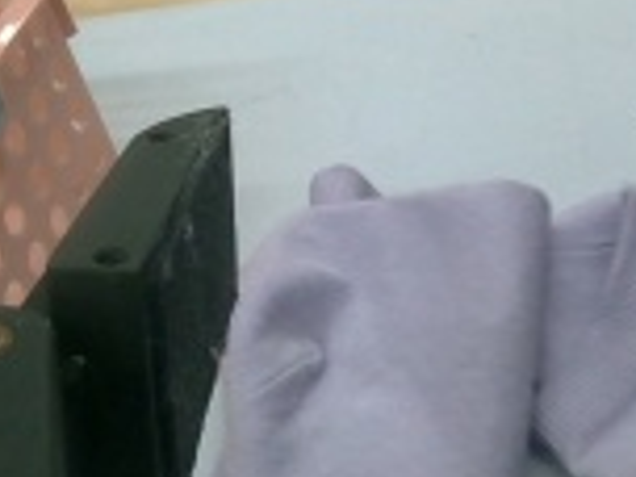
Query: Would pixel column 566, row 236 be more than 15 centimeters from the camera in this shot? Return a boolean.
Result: true
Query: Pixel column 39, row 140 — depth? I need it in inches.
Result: about 10.2 inches
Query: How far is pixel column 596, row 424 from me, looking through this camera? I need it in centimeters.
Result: about 18.7 centimeters
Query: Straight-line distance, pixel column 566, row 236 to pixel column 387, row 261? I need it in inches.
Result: about 1.7 inches
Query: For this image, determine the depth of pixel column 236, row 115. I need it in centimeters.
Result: about 32.9 centimeters
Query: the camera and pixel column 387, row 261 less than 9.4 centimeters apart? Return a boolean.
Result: false
